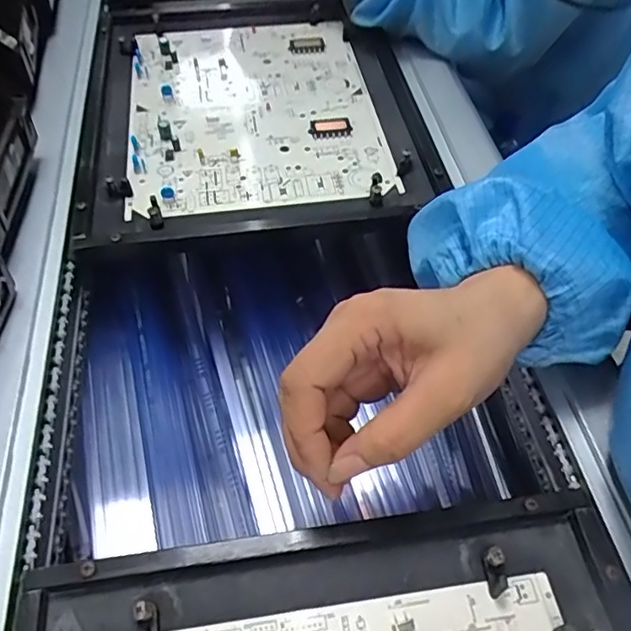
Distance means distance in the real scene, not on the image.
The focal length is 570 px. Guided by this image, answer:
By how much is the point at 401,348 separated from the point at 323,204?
21.1cm

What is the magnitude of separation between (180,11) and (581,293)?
502 millimetres

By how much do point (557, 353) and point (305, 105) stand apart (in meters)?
0.318

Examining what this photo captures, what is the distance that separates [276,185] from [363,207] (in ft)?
0.237

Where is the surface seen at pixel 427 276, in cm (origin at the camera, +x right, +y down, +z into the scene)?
(6.4, -2.2, 32.5)

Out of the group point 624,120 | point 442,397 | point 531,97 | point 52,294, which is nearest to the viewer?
point 442,397

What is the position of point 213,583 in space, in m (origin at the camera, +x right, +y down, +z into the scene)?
(-0.048, 0.125, 0.266)

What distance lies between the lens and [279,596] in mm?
264

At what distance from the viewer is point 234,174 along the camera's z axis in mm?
453

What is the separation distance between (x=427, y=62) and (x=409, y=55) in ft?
0.068

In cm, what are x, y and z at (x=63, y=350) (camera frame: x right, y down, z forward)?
(-15.5, 2.2, 35.2)

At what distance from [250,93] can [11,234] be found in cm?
24.0

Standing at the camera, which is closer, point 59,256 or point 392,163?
point 59,256

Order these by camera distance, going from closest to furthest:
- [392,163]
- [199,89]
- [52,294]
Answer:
[52,294] < [392,163] < [199,89]

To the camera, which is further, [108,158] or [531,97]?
[531,97]

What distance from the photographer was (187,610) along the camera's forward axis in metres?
0.260

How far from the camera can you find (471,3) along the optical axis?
48.5 centimetres

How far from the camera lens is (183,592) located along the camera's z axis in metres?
0.264

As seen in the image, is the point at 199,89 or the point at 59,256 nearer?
the point at 59,256

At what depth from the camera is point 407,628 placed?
25.5 centimetres

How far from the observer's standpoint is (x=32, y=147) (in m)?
0.427

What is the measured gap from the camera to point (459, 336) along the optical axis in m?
0.240

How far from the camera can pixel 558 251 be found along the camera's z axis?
0.266m
